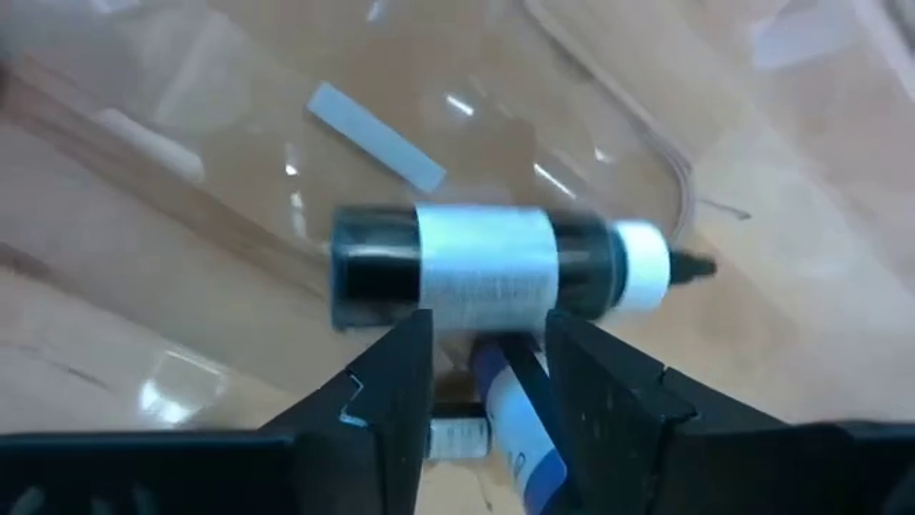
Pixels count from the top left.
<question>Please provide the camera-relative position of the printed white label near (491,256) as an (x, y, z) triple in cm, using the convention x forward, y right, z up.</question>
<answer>(13.0, 1.0, 0.0)</answer>
